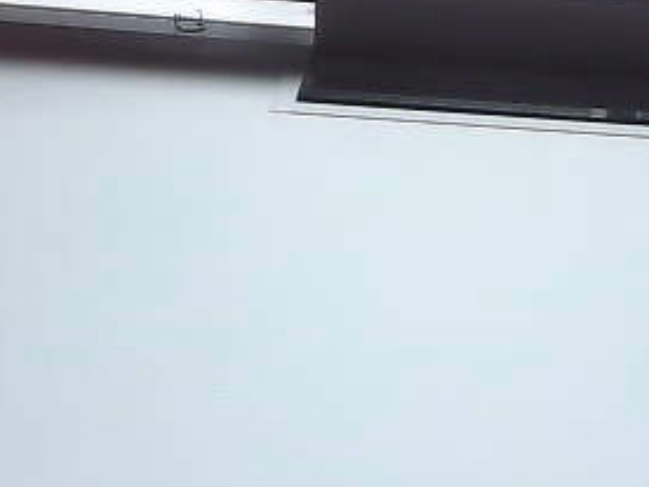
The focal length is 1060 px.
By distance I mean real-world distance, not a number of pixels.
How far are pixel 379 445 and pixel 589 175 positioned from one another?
25.5 centimetres

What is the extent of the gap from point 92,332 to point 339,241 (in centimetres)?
12.2

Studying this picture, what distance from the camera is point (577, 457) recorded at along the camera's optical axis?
0.358m

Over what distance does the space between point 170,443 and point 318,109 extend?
0.310 m

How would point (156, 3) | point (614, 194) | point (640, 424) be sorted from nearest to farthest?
point (640, 424)
point (614, 194)
point (156, 3)

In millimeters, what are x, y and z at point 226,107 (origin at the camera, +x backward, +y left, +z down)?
(-637, 56, -80)

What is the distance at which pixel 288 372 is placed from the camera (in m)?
0.402

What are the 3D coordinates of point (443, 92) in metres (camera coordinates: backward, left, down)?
(-0.660, -0.074, -0.094)

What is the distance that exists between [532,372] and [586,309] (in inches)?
2.18

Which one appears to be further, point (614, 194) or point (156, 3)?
point (156, 3)

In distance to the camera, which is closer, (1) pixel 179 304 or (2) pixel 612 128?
(1) pixel 179 304

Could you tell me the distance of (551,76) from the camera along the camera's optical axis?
0.691m

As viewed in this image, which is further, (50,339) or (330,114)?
(330,114)

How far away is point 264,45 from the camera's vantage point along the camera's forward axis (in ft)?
2.427

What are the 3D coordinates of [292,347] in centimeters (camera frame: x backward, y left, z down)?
(-41.8, 1.2, 4.0)

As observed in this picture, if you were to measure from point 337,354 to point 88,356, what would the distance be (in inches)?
3.62

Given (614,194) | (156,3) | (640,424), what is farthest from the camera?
(156,3)

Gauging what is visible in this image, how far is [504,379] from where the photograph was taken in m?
0.399

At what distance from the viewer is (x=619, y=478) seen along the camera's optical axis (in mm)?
349

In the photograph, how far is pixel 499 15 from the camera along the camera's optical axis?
0.692 meters

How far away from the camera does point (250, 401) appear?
1.271 feet

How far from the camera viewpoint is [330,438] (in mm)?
368

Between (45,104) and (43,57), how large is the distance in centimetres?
8.1
